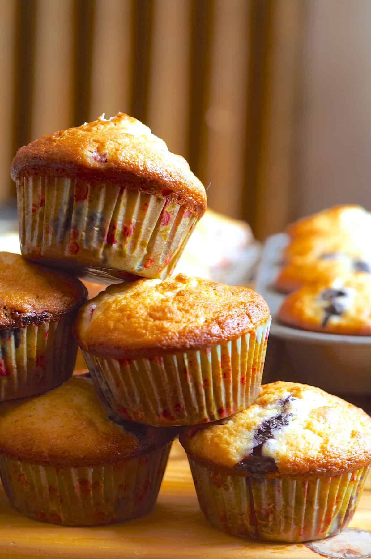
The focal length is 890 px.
The camera sees the spot at <144, 249> at a depth of 13.4 inches.
A straight line from the shiny glazed muffin crust at <113, 161> to the spot at <160, 217> would be 1.2 inches long.
The vector from the paper cupcake liner at <185, 382> to the muffin at <175, 347> has a length of 0.6 inches.
distance from the tilted muffin on top at <105, 199> to the spot at <144, 249> is roughly 1.0 inches
The depth at the tilted muffin on top at <105, 199> is 13.0 inches.
The camera sees the muffin at <175, 347> at a depth of 12.3 inches.
The spot at <43, 337> lies at a distance from the spot at <148, 455> of about 2.4 inches.
